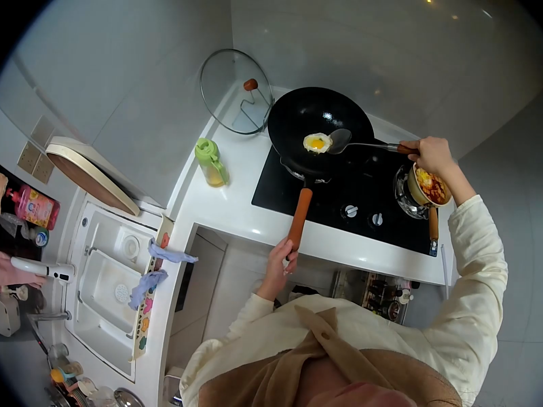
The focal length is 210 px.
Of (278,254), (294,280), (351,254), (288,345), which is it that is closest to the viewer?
(288,345)

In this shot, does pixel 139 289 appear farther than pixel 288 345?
Yes

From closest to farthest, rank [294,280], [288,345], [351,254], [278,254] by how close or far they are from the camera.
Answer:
[288,345] → [278,254] → [351,254] → [294,280]

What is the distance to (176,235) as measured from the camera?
1.939 ft

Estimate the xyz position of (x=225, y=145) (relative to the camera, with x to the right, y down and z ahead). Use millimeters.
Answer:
(-165, -208, 720)

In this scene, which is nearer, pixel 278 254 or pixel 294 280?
pixel 278 254

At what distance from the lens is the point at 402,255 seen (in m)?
0.592

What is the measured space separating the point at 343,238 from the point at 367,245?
83 mm

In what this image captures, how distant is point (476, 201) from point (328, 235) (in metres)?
0.434

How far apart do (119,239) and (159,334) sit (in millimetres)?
494

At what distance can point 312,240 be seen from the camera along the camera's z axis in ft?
1.989

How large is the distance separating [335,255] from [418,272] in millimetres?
344

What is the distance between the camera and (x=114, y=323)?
55.6 cm

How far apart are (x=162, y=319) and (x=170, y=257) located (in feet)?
0.666

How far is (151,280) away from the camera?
0.477 m

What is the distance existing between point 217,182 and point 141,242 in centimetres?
48.3

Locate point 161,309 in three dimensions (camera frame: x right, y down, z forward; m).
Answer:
(-0.338, 0.309, 0.506)

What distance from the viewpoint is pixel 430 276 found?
1.914 ft

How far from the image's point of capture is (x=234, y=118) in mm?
740

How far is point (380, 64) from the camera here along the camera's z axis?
2.276ft

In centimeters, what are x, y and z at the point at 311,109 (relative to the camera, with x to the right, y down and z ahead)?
(12.2, -29.7, 60.1)

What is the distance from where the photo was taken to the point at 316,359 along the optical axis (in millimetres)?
204
